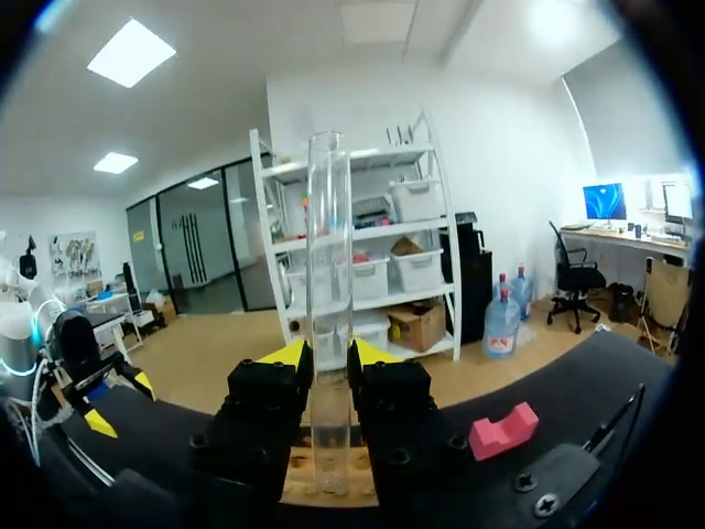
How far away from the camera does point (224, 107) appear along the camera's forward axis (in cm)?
206.1

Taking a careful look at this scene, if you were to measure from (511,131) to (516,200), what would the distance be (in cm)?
69.6

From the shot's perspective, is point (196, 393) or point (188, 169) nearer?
point (196, 393)

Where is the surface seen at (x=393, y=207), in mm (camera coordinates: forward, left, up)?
(1432, -357, 312)

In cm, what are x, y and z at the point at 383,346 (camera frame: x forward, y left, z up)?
(142.2, -30.2, -58.6)

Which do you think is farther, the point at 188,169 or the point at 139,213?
the point at 139,213

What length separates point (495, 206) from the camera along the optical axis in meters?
1.720

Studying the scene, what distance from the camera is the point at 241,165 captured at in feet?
10.069

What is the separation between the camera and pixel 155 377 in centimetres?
149.9

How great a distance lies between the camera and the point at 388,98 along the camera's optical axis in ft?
5.306

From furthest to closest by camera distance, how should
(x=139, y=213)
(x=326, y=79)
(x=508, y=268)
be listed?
(x=139, y=213)
(x=508, y=268)
(x=326, y=79)

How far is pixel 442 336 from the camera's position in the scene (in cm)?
146.6

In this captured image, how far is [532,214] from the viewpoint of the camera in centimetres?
166.3

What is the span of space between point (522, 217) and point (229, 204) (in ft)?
12.199

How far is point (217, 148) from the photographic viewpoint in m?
2.987

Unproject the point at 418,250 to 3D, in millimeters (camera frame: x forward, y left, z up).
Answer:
(1522, -547, 41)

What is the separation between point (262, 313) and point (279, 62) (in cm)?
313.6

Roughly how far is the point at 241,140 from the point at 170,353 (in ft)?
9.989

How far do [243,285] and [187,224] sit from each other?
145.0cm

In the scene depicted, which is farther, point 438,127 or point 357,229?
point 438,127

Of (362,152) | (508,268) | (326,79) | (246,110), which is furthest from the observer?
(246,110)

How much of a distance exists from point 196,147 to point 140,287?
9.998 ft

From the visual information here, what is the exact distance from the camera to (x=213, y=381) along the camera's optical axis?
1.551 metres
